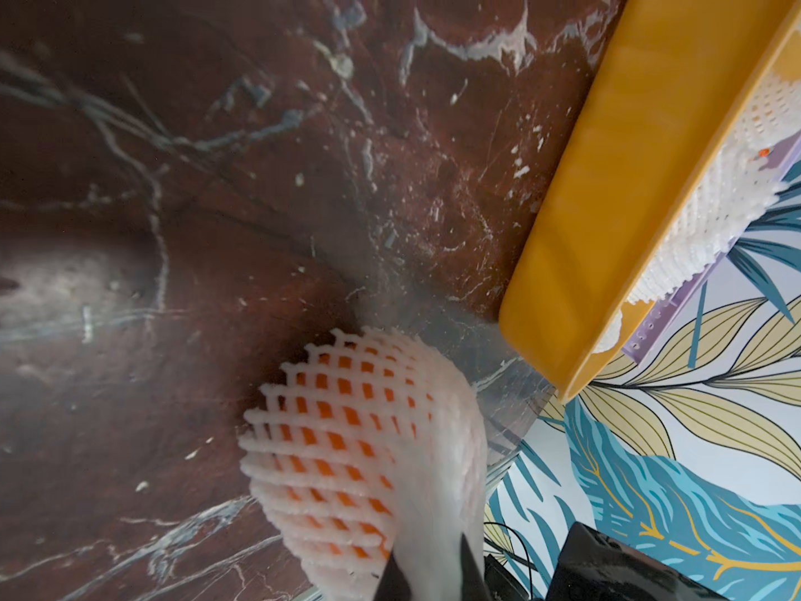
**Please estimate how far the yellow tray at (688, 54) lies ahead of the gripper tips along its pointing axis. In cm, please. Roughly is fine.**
11

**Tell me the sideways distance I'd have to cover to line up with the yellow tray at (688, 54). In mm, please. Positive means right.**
100

